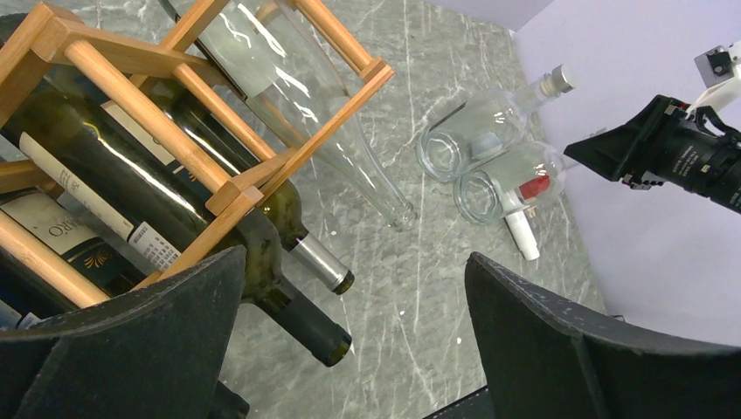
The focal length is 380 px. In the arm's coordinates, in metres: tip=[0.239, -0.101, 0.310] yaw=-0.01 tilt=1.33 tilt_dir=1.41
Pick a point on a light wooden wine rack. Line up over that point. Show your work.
Light wooden wine rack: at (52, 39)
Going straight down, the gripper lands at: (255, 303)
Gap right in the image ≈ -0.129 m
Gap up in the image ≈ 0.095 m
Image right, in the arm's axes = (cos(yaw), sin(yaw)) = (cos(-0.01), sin(-0.01)) = (1.000, -0.010)
Image up, in the arm's axes = (-sin(yaw), cos(yaw)) = (0.010, 1.000)
Move = gap right × image right + gap up × image up = -0.129 × (1.000, -0.010) + 0.095 × (0.010, 1.000) = (-0.128, 0.096) m
Target = tip + move = (0.239, -0.101) + (-0.128, 0.096) = (0.111, -0.005) m
Distance to move = √((-0.128)² + 0.096²) = 0.160 m
Lined up before moving (within 0.02 m)? 0.160 ≥ 0.02, so no
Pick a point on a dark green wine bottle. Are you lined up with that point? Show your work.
Dark green wine bottle: at (65, 133)
Going straight down, the gripper lands at: (255, 303)
Gap right in the image ≈ -0.125 m
Gap up in the image ≈ 0.079 m
Image right, in the arm's axes = (cos(yaw), sin(yaw)) = (cos(-0.01), sin(-0.01)) = (1.000, -0.010)
Image up, in the arm's axes = (-sin(yaw), cos(yaw)) = (0.010, 1.000)
Move = gap right × image right + gap up × image up = -0.125 × (1.000, -0.010) + 0.079 × (0.010, 1.000) = (-0.124, 0.080) m
Target = tip + move = (0.239, -0.101) + (-0.124, 0.080) = (0.115, -0.021) m
Distance to move = √((-0.124)² + 0.080²) = 0.148 m
Lined up (within 0.02 m)? 0.148 ≥ 0.02, so no
